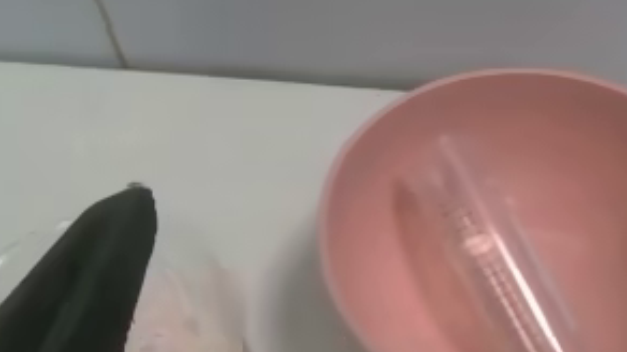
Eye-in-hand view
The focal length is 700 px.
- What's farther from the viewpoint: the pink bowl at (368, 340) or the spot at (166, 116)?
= spot at (166, 116)
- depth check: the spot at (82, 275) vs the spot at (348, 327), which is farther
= spot at (348, 327)
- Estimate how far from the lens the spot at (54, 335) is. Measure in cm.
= 8.9
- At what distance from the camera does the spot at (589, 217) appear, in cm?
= 28.6
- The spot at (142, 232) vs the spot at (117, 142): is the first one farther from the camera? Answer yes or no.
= No.
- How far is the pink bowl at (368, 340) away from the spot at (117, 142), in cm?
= 21.5
